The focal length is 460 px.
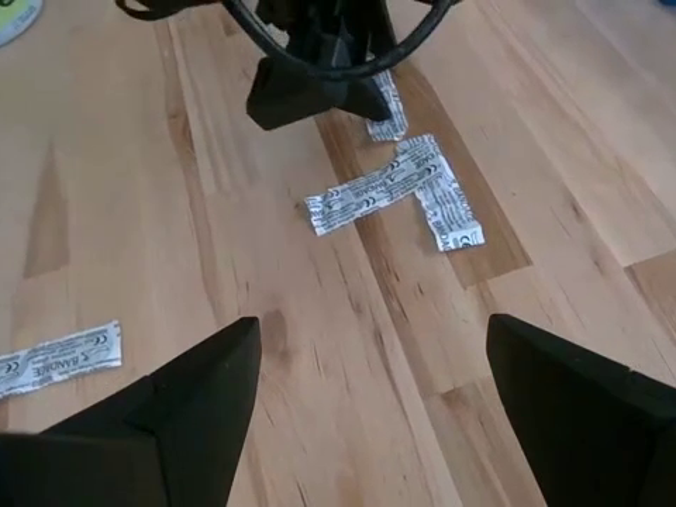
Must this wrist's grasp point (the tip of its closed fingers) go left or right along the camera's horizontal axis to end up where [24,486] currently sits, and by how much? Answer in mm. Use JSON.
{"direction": "left", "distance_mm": 36}

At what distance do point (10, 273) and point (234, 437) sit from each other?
287 mm

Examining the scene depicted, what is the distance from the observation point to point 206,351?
84 mm

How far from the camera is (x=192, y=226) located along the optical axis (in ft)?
0.976

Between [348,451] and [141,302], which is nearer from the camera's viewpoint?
[348,451]

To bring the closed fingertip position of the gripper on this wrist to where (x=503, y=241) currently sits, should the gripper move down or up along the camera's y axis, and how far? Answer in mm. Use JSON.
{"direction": "up", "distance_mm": 25}

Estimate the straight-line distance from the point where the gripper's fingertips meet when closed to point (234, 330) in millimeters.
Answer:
35

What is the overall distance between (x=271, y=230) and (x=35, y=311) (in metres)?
0.154

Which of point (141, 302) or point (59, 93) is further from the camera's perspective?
point (59, 93)

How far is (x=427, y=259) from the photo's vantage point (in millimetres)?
270

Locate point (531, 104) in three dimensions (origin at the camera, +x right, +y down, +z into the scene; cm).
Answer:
(13.3, -10.2, 31.3)

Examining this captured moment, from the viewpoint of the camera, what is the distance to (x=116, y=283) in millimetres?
284

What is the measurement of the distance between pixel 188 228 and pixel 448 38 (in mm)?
241

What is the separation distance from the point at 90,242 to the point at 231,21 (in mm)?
219

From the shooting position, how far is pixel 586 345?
23.9 centimetres

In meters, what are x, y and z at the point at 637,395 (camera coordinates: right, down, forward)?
(0.044, 0.021, 0.066)

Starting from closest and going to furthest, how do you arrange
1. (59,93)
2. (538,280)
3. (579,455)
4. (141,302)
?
(579,455)
(538,280)
(141,302)
(59,93)

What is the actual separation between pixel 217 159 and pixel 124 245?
0.085 metres

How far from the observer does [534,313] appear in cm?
24.9

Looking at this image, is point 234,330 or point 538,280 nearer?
point 234,330

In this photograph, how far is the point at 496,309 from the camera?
252 mm

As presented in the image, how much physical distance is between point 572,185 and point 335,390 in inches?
7.49

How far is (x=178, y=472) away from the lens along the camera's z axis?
0.206 ft

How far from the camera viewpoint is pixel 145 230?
11.79 inches

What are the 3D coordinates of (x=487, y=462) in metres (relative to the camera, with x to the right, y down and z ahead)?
(0.072, 0.101, 0.220)

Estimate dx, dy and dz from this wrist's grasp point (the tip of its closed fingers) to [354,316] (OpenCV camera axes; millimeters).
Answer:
(-1, 17, 150)

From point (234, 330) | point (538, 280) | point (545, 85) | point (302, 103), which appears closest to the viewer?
point (234, 330)
